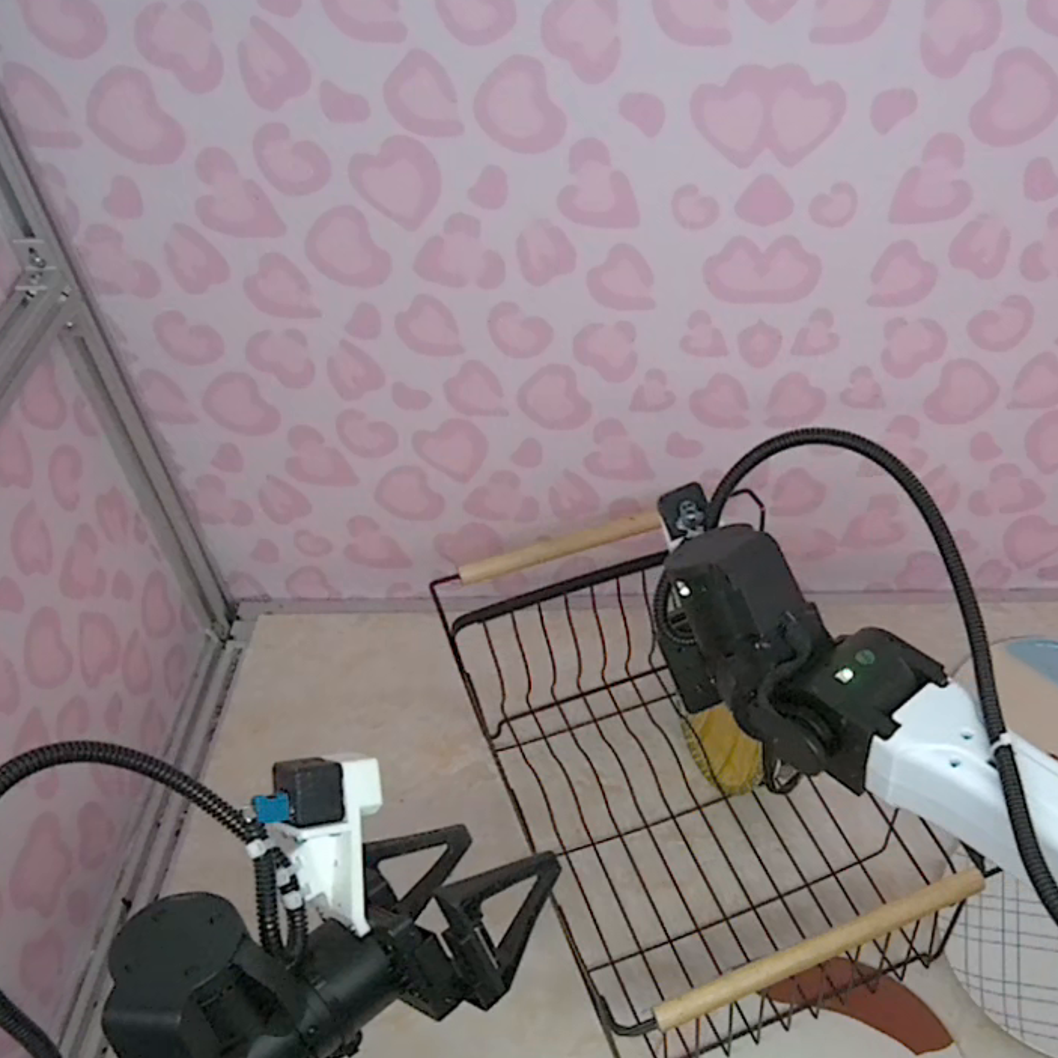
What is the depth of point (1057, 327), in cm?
102.4
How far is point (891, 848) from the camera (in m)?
0.98
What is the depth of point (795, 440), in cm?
67.6
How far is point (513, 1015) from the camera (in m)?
0.93
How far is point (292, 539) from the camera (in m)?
1.20
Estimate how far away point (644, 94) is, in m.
0.88
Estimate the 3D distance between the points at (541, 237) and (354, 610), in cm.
47.1
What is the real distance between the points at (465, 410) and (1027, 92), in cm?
55.6
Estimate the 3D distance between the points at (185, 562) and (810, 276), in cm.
70.4
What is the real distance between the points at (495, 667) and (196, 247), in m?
0.44
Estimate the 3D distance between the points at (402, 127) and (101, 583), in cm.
50.3
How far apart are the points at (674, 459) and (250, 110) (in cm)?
46.7
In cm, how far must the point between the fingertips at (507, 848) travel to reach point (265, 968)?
16.4
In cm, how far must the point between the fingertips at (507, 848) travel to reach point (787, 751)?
17.8
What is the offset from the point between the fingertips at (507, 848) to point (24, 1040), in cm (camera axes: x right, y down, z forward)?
-19.3, 6.7, -15.6
